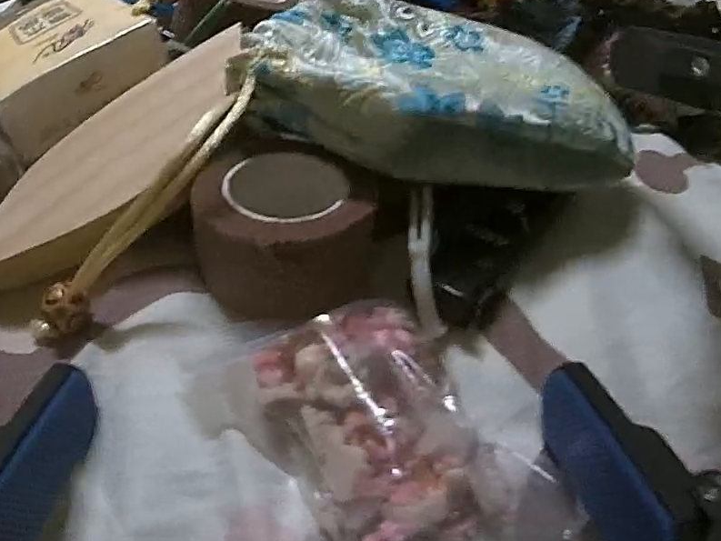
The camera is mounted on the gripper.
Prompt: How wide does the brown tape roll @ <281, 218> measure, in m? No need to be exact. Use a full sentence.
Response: Width-wise, the brown tape roll @ <281, 218> comes in at 0.04 metres.

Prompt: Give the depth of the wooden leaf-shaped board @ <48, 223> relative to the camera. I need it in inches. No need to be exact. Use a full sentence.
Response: The depth of the wooden leaf-shaped board @ <48, 223> is 5 inches.

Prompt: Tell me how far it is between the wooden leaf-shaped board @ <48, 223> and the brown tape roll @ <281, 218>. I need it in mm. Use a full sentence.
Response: Between the wooden leaf-shaped board @ <48, 223> and the brown tape roll @ <281, 218>, the distance is 55 millimetres.

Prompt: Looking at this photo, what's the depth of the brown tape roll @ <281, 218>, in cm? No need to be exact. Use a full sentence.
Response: The depth of the brown tape roll @ <281, 218> is 12 centimetres.

